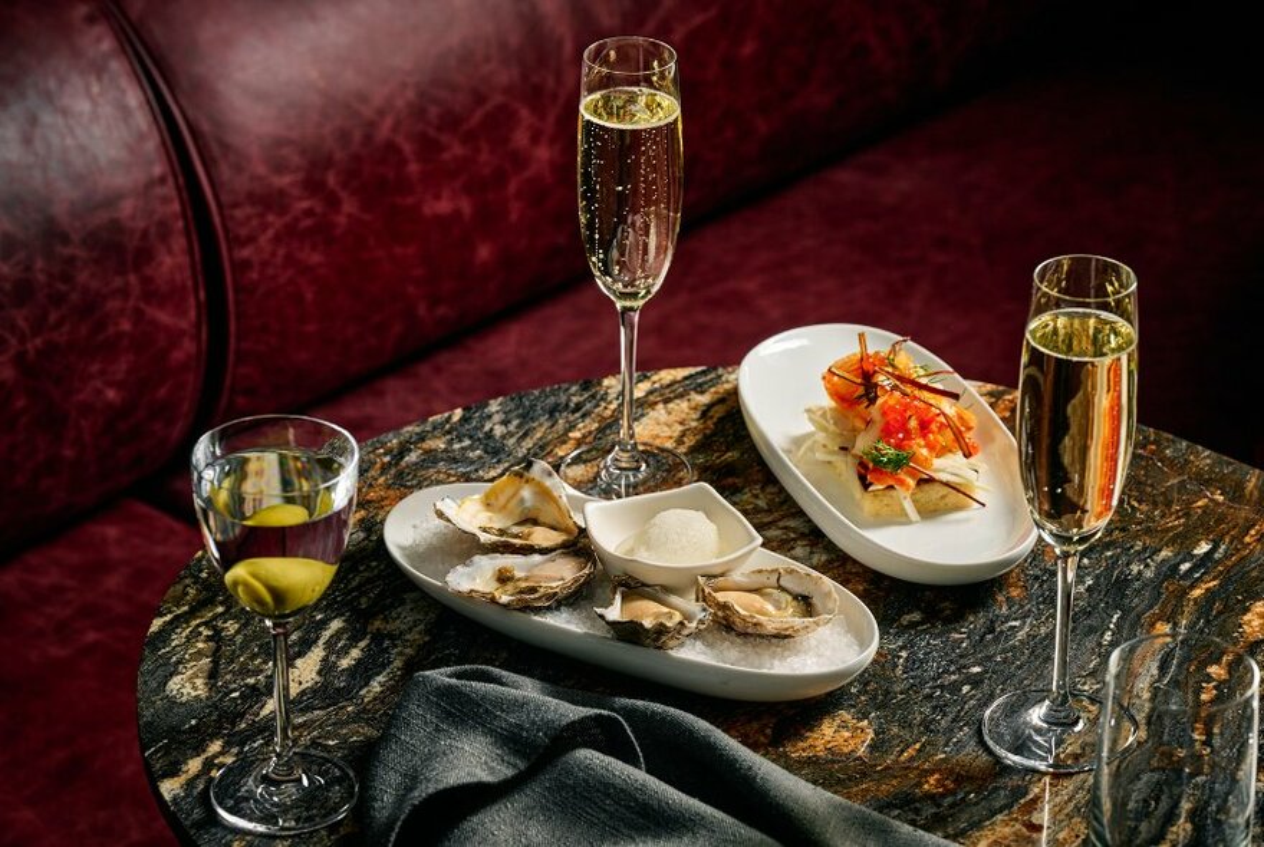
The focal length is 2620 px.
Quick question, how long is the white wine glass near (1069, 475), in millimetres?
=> Roughly 210 millimetres at its longest.
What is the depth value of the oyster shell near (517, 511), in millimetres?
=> 1216 millimetres.
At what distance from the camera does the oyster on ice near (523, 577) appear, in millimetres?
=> 1166 millimetres or so.
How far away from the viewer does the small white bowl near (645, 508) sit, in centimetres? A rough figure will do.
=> The depth is 121 centimetres.
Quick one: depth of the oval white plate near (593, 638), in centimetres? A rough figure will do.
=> 114 centimetres.
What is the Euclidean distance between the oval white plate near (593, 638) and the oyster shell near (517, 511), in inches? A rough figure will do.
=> Roughly 4 inches.
